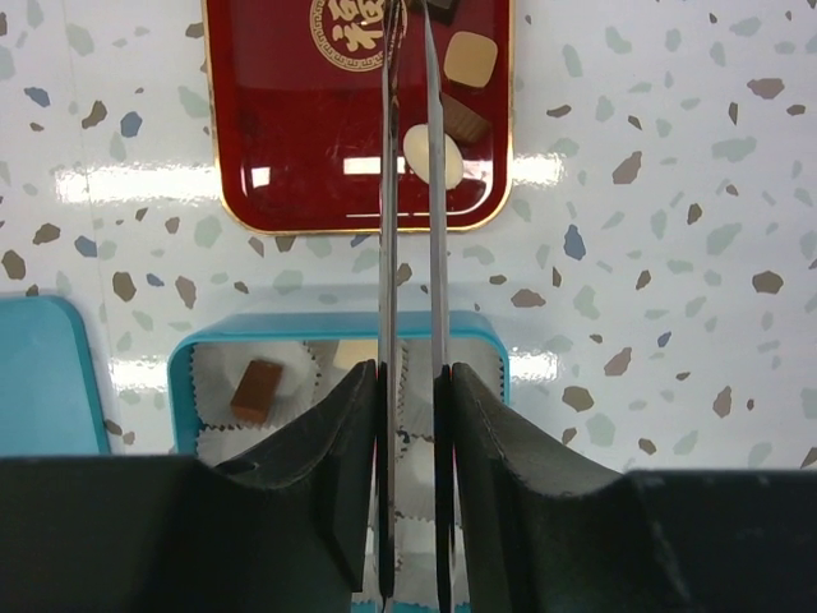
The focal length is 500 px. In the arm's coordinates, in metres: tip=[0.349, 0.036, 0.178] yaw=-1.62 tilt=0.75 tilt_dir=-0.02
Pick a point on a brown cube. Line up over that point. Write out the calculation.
Brown cube: at (250, 402)
Where the gripper would land: (423, 314)
Gap right in the image: about -0.100 m
Gap up in the image: about -0.052 m
Image right, in the arm's axes = (cos(yaw), sin(yaw)) = (cos(-1.62), sin(-1.62)) = (-0.049, -0.999)
Image up, in the arm's axes = (-sin(yaw), cos(yaw)) = (0.999, -0.049)
Move = gap right * image right + gap up * image up = -0.100 * (-0.049, -0.999) + (-0.052) * (0.999, -0.049) = (-0.047, 0.102) m
New position = tip + move = (0.349, 0.036) + (-0.047, 0.102) = (0.302, 0.138) m
Length of the move = sqrt((-0.047)^2 + 0.102^2) = 0.112 m
Lined up already (within 0.02 m)? 0.112 >= 0.02, so no
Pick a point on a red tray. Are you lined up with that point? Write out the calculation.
Red tray: at (296, 92)
Where the gripper would land: (423, 314)
Gap right in the image: about -0.074 m
Gap up in the image: about 0.128 m
Image right, in the arm's axes = (cos(yaw), sin(yaw)) = (cos(-1.62), sin(-1.62)) = (-0.049, -0.999)
Image up, in the arm's axes = (-sin(yaw), cos(yaw)) = (0.999, -0.049)
Move = gap right * image right + gap up * image up = -0.074 * (-0.049, -0.999) + 0.128 * (0.999, -0.049) = (0.131, 0.068) m
New position = tip + move = (0.349, 0.036) + (0.131, 0.068) = (0.480, 0.104) m
Length of the move = sqrt(0.131^2 + 0.068^2) = 0.148 m
Lined up (within 0.02 m)? 0.148 >= 0.02, so no
